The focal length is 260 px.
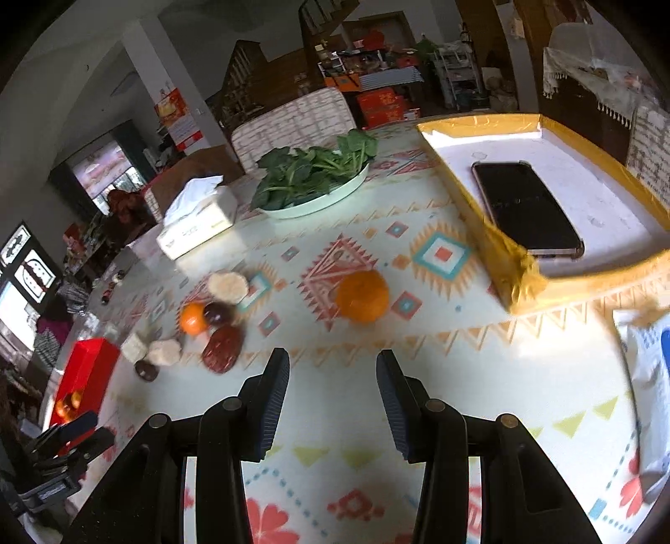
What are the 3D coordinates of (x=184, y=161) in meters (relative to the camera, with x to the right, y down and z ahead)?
(-0.561, -0.487, 0.779)

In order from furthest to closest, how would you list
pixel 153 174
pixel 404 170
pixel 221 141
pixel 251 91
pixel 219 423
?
pixel 153 174
pixel 251 91
pixel 221 141
pixel 404 170
pixel 219 423

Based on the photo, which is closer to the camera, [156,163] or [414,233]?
[414,233]

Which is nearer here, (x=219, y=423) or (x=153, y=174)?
(x=219, y=423)

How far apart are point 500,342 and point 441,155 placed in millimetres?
281

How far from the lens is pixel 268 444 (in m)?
0.071

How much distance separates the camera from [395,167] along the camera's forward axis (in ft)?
1.070

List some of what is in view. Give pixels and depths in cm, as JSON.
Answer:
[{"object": "yellow-rimmed box", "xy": [519, 267], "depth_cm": 11.3}, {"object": "phone", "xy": [525, 209], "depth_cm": 17.0}, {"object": "date", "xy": [222, 348], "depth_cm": 18.8}, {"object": "lone orange", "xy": [363, 296], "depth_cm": 16.2}]

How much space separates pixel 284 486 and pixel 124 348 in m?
0.256

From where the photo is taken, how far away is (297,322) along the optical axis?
0.671 feet

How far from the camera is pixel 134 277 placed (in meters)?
0.484

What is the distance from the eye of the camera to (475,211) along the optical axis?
0.151 m

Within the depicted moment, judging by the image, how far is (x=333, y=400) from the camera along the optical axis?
0.151 metres

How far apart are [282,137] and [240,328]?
0.750m

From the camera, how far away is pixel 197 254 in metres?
0.382

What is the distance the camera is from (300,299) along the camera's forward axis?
0.725ft

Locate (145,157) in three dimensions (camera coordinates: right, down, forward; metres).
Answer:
(-4.746, -3.348, 4.643)

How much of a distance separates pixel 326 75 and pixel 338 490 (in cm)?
281.3
